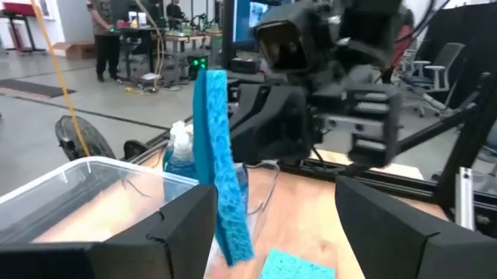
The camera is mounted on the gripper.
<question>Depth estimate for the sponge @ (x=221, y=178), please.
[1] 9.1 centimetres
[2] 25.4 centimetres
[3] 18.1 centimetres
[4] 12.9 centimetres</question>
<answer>[4] 12.9 centimetres</answer>
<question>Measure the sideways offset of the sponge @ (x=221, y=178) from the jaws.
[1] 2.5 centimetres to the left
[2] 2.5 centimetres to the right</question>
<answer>[1] 2.5 centimetres to the left</answer>
